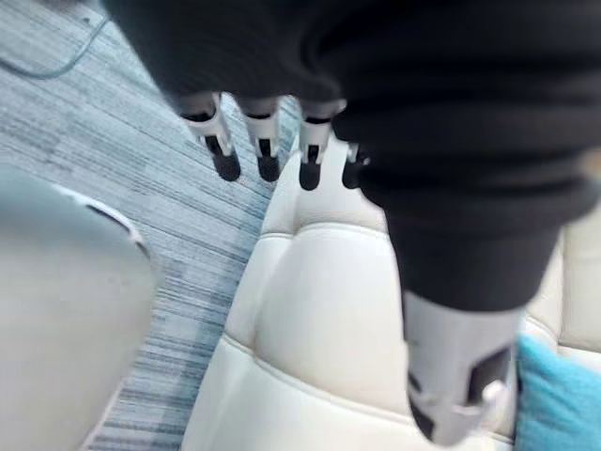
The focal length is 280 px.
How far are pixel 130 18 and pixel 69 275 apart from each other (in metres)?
0.154

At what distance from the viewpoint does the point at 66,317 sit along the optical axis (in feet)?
0.518

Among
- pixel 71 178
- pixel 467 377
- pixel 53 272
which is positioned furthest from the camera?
pixel 71 178

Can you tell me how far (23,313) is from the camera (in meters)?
0.143

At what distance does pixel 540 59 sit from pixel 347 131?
0.032 m

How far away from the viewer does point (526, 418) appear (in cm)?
40.8

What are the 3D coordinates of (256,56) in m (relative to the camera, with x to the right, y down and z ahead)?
(-0.012, -0.041, 0.066)

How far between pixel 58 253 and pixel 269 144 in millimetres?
133

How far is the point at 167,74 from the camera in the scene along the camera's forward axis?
0.080 meters

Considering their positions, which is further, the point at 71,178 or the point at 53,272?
the point at 71,178

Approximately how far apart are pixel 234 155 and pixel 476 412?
14.4 cm

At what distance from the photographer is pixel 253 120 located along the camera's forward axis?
14.2 cm

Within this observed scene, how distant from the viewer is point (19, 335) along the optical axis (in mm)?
141

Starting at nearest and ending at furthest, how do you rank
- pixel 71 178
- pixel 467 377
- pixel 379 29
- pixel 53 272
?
pixel 379 29
pixel 467 377
pixel 53 272
pixel 71 178

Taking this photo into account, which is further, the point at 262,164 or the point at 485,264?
the point at 262,164

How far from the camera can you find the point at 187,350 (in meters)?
0.547

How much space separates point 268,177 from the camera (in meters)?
0.196

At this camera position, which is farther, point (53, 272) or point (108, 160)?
point (108, 160)

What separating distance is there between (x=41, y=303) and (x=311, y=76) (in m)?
0.179

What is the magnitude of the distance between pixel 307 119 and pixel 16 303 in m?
0.172

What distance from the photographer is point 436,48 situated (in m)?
0.043

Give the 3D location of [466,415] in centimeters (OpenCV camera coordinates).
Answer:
(4.2, 4.7, 7.4)

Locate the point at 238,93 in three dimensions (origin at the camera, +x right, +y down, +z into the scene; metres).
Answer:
(-0.020, -0.042, 0.085)
